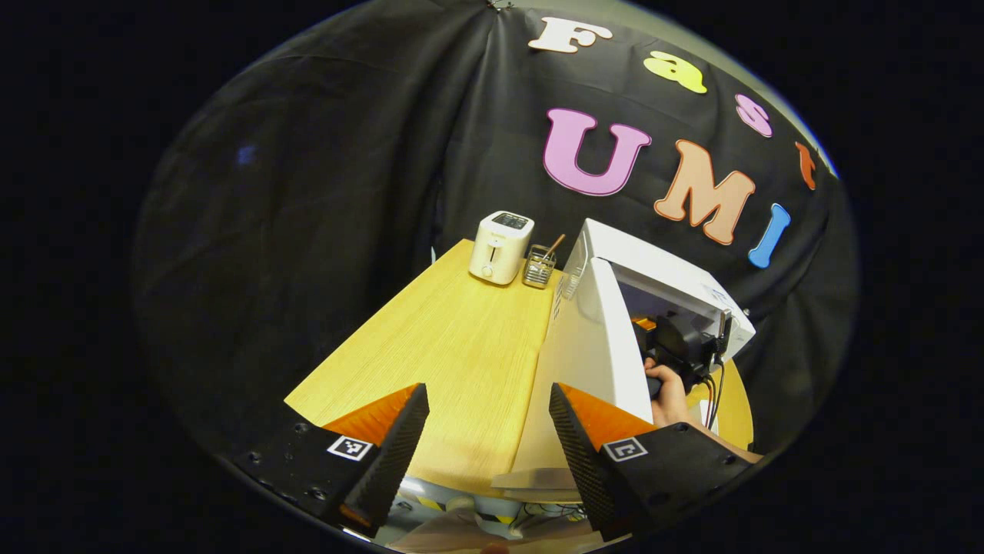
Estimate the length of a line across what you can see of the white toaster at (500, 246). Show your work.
True span ≈ 12.6 cm
Edges: (475, 238), (523, 254)
Apparent span = √((523 − 475)² + (254 − 238)²) = 51 px
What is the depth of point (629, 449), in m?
0.057
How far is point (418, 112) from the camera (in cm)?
49.2
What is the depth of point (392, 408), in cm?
10.4
